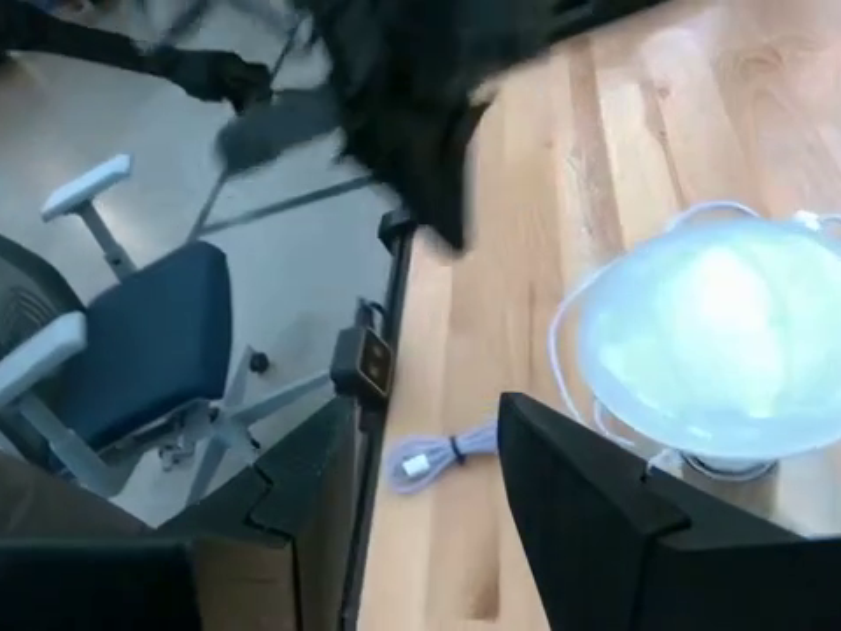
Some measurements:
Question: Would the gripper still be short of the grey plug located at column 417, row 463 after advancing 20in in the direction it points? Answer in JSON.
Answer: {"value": false}

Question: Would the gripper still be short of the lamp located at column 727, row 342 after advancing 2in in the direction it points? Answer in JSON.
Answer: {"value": true}

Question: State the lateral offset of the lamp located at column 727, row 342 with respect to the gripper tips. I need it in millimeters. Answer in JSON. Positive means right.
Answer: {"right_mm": 103}

